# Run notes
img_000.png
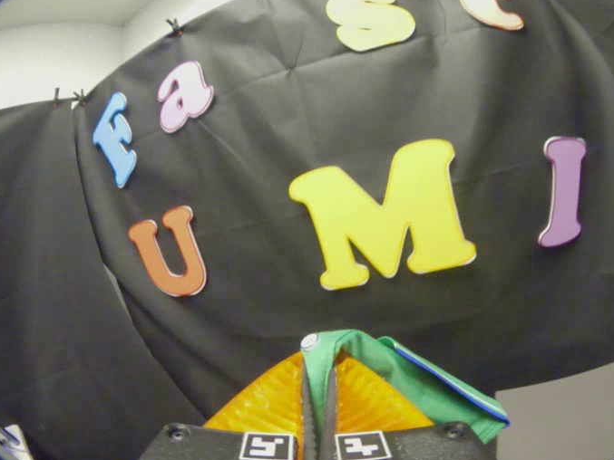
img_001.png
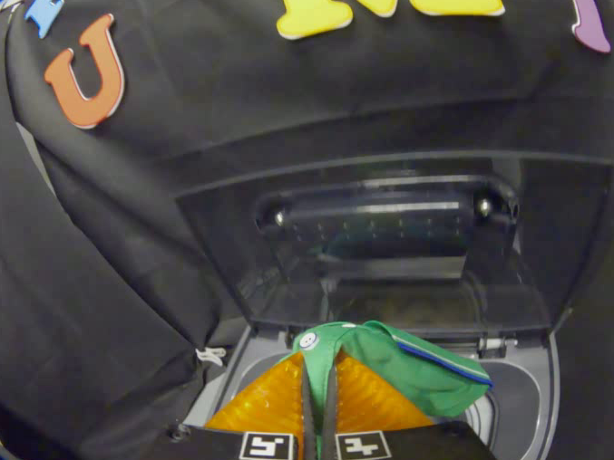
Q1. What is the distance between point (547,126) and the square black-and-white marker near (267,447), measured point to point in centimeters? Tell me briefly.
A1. Estimated: 63.4 centimetres.

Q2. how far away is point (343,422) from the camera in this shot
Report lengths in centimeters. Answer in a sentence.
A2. It's roughly 7.9 centimetres from the lens.

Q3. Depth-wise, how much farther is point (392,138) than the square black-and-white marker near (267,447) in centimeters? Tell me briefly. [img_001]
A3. Just about 41.3 centimetres.

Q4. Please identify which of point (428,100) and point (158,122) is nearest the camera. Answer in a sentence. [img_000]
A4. That's point (428,100).

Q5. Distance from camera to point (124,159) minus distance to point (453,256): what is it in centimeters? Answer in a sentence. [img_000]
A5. The gap is 22.2 centimetres.

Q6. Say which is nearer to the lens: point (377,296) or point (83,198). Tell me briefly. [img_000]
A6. Looks like point (377,296).

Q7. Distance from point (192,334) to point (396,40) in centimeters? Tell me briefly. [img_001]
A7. About 116.9 centimetres, straight-line.

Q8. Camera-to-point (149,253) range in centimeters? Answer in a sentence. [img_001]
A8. That's 80.2 centimetres.

